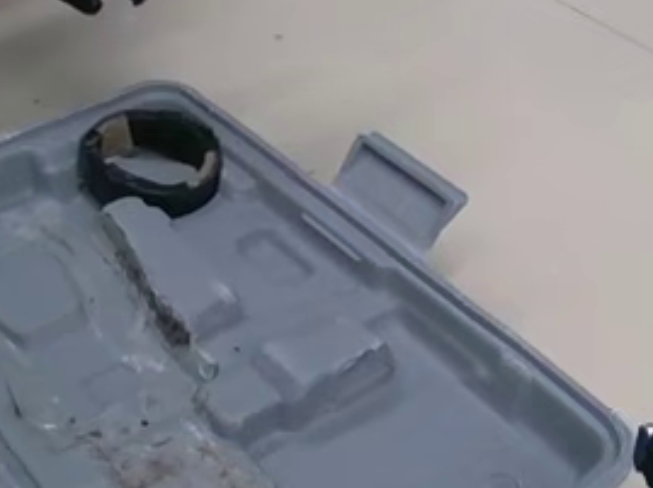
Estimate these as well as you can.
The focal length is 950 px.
Of the spot at pixel x=632, y=69 and the spot at pixel x=190, y=411, which lies nearer to the camera? Pretty sure it's the spot at pixel x=190, y=411.
Let me know the depth of the spot at pixel x=183, y=481. About 0.220 meters.
The spot at pixel x=387, y=341 vs the spot at pixel x=428, y=25, which is nearer the lens? The spot at pixel x=387, y=341, I think.
I'd like to know the distance between the spot at pixel x=183, y=481 and the spot at pixel x=428, y=25. About 0.250 meters apart.
what depth is the spot at pixel x=168, y=30 at 0.396 meters or so.
camera to the spot at pixel x=328, y=375 distance pls About 0.239 meters.
Estimate the true distance between the spot at pixel x=632, y=69 and the spot at pixel x=168, y=30. Close to 0.181 meters.
